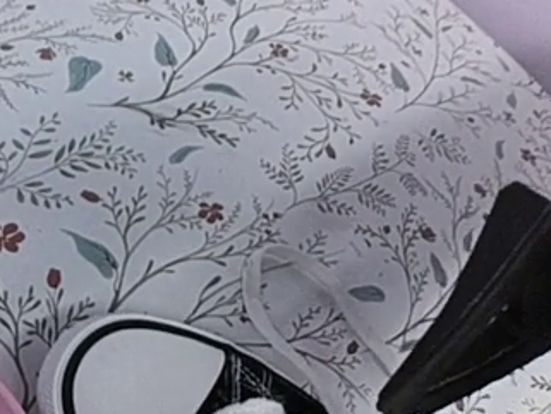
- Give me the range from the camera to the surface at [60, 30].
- 334 mm
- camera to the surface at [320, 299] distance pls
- 296 mm
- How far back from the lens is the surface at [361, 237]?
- 334 mm
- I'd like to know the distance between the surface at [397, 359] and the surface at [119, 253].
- 151 mm
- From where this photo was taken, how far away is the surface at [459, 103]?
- 473 mm
